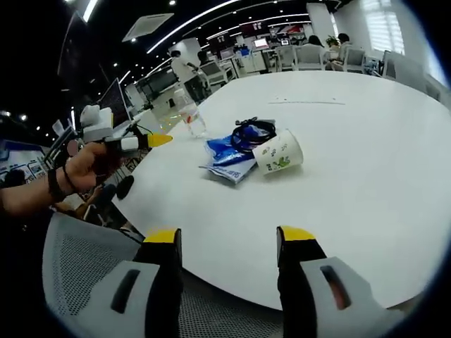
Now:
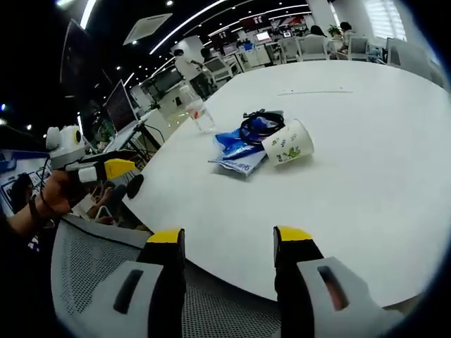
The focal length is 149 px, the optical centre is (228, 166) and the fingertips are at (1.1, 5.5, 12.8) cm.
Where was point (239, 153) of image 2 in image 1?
[229, 160]
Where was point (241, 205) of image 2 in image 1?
[230, 211]
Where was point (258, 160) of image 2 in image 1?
[248, 168]
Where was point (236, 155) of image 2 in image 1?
[226, 162]
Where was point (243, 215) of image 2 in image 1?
[232, 221]
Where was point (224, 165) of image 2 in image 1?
[214, 171]
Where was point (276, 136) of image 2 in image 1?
[267, 146]
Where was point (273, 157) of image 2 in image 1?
[263, 166]
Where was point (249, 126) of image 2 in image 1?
[241, 134]
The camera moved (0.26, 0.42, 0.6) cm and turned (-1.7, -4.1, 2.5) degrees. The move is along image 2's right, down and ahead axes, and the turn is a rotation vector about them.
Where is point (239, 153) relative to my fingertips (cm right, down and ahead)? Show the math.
In image 1: (229, 160)
Lens distortion: small
Corrected for the turn = (229, 160) rotated by (1.7, 4.1, -2.5) degrees = (239, 155)
Parallax in y = 155 - 153 = 2 px, too small to triangulate
Estimated depth: about 31.8 cm
Right of the camera = (x - centre x) * depth / focal length = (239 - 228) * 31.8 / 149 = 2.3 cm
Down from the camera = (y - centre y) * depth / focal length = (153 - 166) * 31.8 / 149 = -2.8 cm
Offset = (right, down, depth) - fingertips = (2.3, -2.8, 31.8) - (1.1, 5.5, 12.8) = (1.2, -8.3, 19.0) cm
Between the fingers? no
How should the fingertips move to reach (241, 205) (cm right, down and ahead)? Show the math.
In image 1: (230, 211)
Lens distortion: small
Corrected for the turn = (230, 211) rotated by (1.7, 4.1, -2.5) degrees = (242, 206)
Parallax in x = 242 - 241 = 1 px, too small to triangulate
Estimated depth: about 24.9 cm
Right of the camera: about 2.3 cm
Down from the camera: about 6.6 cm
Offset = (right, down, depth) - fingertips = (2.3, 6.6, 24.9) - (1.1, 5.5, 12.8) = (1.2, 1.1, 12.1) cm
Between the fingers? no
